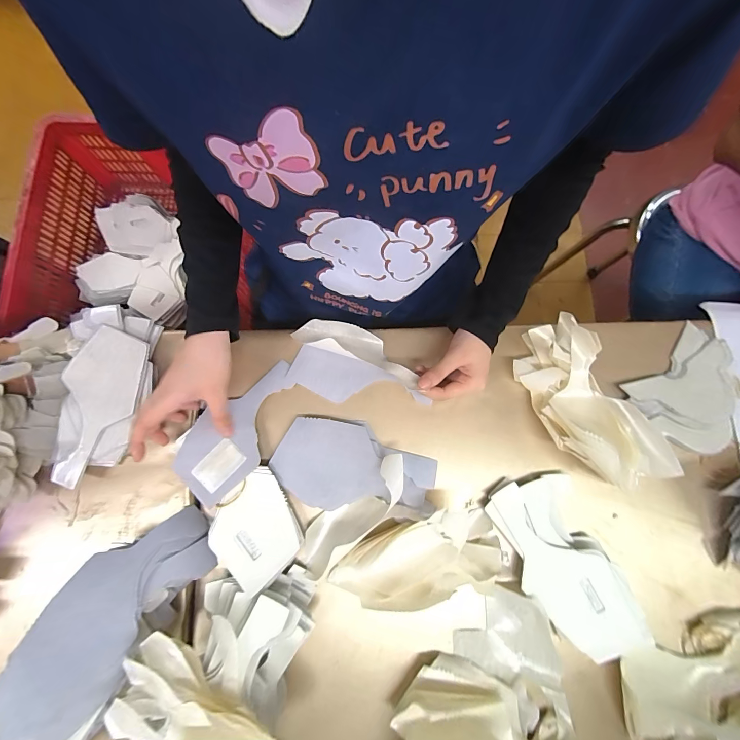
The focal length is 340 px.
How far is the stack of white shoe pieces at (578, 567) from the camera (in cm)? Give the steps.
Opposite edges: (511, 481), (616, 660)
True size ≈ 23.5 cm
Size in the image = √((616 - 511)² + (660 - 481)²) = 208 px
Distance from the camera = focal length · true size / size in the image = 340 · 23.5 / 208 = 38.4 cm
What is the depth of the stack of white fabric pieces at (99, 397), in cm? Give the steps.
Opposite edges: (103, 306), (74, 488)
True size ≈ 21.9 cm
Size in the image = √((103 - 74)² + (488 - 306)²) = 184 px
Distance from the camera = focal length · true size / size in the image = 340 · 21.9 / 184 = 40.5 cm
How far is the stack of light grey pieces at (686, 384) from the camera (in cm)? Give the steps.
Opposite edges: (649, 376), (720, 453)
True size ≈ 13.3 cm
Size in the image = √((720 - 649)² + (453 - 376)²) = 105 px
Distance from the camera = focal length · true size / size in the image = 340 · 13.3 / 105 = 43.1 cm
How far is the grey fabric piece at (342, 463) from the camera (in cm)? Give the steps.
Opposite edges: (269, 459), (435, 479)
True size ≈ 20.0 cm
Size in the image = √((435 - 269)² + (479 - 459)²) = 167 px
Distance from the camera = focal length · true size / size in the image = 340 · 20.0 / 167 = 40.7 cm
